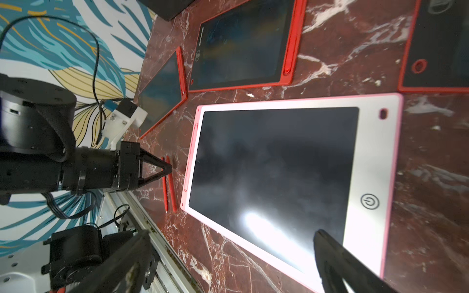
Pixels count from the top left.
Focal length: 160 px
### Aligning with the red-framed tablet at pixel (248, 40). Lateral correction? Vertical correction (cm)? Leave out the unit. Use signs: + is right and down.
[+2.6, -10.9]

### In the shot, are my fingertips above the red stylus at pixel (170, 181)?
no

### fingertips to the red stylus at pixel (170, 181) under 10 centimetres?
no

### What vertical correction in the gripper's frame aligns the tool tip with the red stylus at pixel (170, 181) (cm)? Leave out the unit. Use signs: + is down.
+13.5

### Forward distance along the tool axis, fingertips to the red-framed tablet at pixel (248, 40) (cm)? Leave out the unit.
24.6

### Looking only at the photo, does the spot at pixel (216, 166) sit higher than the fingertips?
yes

